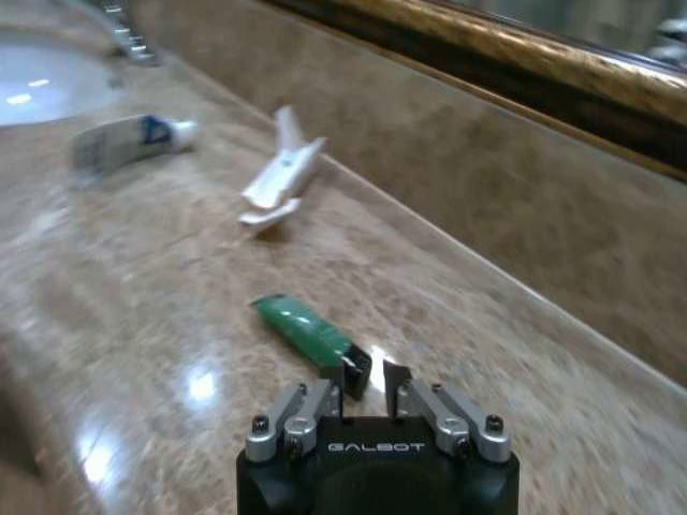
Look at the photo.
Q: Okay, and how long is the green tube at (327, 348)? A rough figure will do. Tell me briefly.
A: It comes to about 4 inches.
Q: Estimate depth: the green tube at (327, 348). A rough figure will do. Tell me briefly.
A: 10 inches or so.
